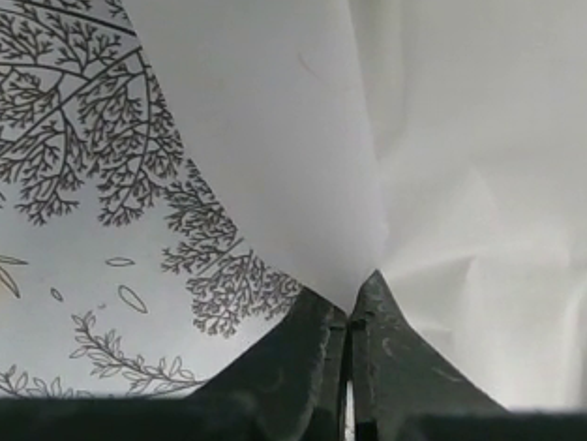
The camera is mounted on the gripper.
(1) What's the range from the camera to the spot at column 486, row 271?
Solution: roughly 0.206 m
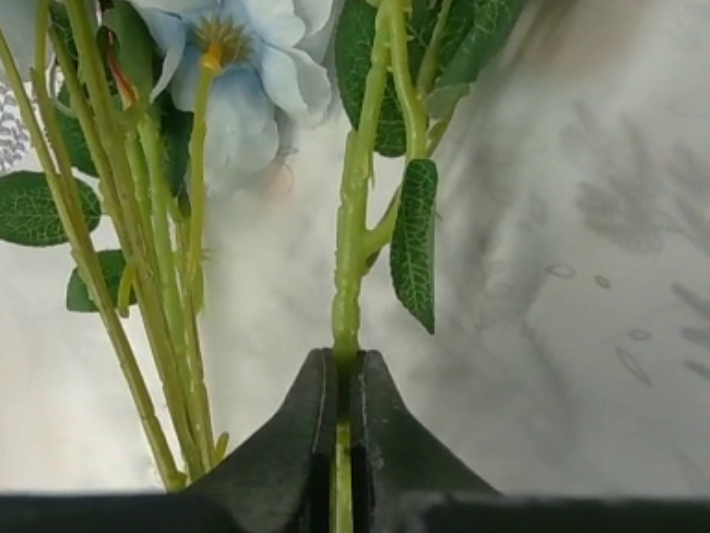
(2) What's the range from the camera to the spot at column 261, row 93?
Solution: roughly 0.190 m
